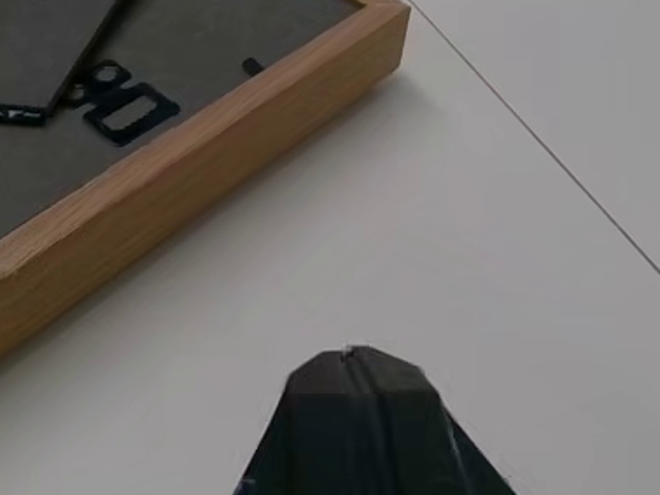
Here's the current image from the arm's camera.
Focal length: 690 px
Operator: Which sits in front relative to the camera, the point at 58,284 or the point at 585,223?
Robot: The point at 58,284 is closest.
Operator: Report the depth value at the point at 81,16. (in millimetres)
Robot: I'd say 181 millimetres.
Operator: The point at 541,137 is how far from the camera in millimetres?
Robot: The depth is 200 millimetres.
